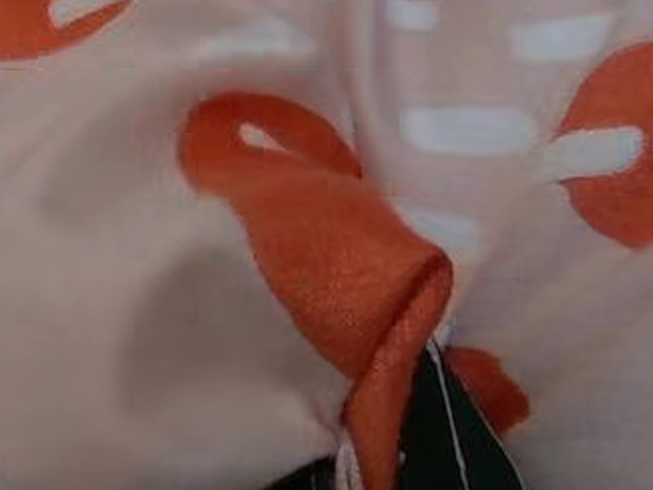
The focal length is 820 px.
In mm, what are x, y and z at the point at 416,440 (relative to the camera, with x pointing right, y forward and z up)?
(8, 76, -17)

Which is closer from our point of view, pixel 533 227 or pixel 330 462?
pixel 330 462

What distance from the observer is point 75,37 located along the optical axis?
4.38 inches

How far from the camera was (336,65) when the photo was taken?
11.3 centimetres

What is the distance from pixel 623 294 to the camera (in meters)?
0.101

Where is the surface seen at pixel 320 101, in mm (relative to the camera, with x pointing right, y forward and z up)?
(-1, 104, 18)

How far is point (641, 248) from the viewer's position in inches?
4.06

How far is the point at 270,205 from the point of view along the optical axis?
81 mm

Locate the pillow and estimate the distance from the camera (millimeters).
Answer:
(304,227), 80 millimeters

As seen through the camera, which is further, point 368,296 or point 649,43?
point 649,43

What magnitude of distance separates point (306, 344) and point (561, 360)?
0.038 m

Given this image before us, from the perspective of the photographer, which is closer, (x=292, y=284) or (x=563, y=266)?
(x=292, y=284)

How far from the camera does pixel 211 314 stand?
2.94 inches

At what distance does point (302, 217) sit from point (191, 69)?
25mm

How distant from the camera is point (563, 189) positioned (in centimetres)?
11.0

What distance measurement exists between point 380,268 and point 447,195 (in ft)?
0.119

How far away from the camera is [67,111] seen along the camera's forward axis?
0.292 feet
